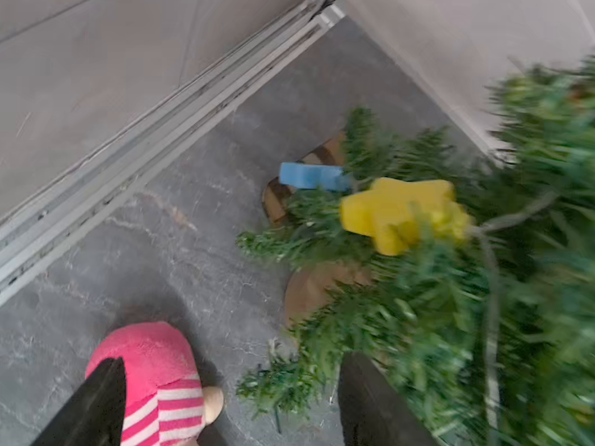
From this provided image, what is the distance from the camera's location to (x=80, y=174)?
376 millimetres

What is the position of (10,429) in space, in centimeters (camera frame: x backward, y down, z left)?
(-29.4, 15.3, 22.9)

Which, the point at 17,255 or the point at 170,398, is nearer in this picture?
the point at 170,398

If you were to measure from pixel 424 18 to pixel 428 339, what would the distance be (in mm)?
488

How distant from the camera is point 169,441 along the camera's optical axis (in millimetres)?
276

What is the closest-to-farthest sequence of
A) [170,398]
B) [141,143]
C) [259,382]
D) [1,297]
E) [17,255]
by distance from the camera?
[259,382], [170,398], [1,297], [17,255], [141,143]

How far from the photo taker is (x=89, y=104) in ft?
1.038

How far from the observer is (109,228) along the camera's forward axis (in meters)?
0.353

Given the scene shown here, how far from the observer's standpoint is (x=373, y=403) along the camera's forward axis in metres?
0.090

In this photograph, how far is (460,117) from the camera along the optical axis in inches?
23.23

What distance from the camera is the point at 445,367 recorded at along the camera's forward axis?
18.7cm

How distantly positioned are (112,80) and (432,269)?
299 mm

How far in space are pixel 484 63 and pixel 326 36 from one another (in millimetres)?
211

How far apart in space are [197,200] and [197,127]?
0.087 meters

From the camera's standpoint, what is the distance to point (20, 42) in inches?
7.81

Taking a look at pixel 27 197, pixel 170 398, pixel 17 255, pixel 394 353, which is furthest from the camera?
pixel 27 197

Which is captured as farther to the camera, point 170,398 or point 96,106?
point 96,106

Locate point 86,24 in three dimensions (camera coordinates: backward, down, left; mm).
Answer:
(-231, -130, 147)

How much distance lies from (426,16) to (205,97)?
32.8 centimetres

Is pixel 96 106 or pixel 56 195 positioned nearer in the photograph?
pixel 96 106

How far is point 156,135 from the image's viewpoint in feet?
1.365

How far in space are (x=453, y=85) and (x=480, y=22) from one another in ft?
0.303

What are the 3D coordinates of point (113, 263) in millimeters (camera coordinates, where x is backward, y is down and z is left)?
(-348, 35, 176)
